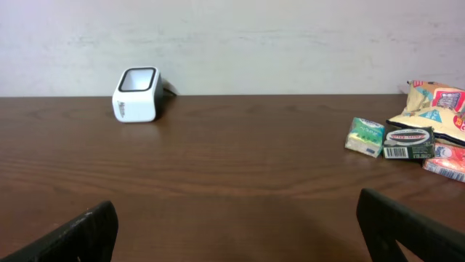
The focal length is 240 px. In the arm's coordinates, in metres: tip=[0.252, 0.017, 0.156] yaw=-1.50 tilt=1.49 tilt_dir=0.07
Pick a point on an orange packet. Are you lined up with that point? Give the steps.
Orange packet: pixel (446, 164)
Where the gripper would land, going straight down: below the picture
Gap right in the picture ≈ 0.303 m
Gap up in the picture ≈ 0.201 m
Picture right, in the arm's axes = (cos(yaw), sin(yaw)) = (cos(-1.50), sin(-1.50)) = (0.071, -0.997)
Picture up, in the arm's axes = (-sin(yaw), cos(yaw)) = (0.997, 0.071)
Move = gap right * picture right + gap up * picture up = 0.303 * (0.071, -0.997) + 0.201 * (0.997, 0.071) = (0.222, -0.288) m
Goal = tip + move = (0.252, 0.017) + (0.222, -0.288) = (0.474, -0.271) m
Distance to move = sqrt(0.222^2 + (-0.288)^2) = 0.364 m
Lined up (within 0.02 m)? 0.364 >= 0.02, so no
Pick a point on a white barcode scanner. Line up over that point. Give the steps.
White barcode scanner: pixel (138, 94)
Where the gripper would land, going straight down: below the picture
Gap right in the picture ≈ -0.192 m
Gap up in the picture ≈ 0.389 m
Picture right, in the arm's axes = (cos(yaw), sin(yaw)) = (cos(-1.50), sin(-1.50)) = (0.071, -0.997)
Picture up, in the arm's axes = (-sin(yaw), cos(yaw)) = (0.997, 0.071)
Move = gap right * picture right + gap up * picture up = -0.192 * (0.071, -0.997) + 0.389 * (0.997, 0.071) = (0.374, 0.219) m
Goal = tip + move = (0.252, 0.017) + (0.374, 0.219) = (0.626, 0.236) m
Distance to move = sqrt(0.374^2 + 0.219^2) = 0.433 m
Lined up already (within 0.02 m)? 0.433 >= 0.02, so no
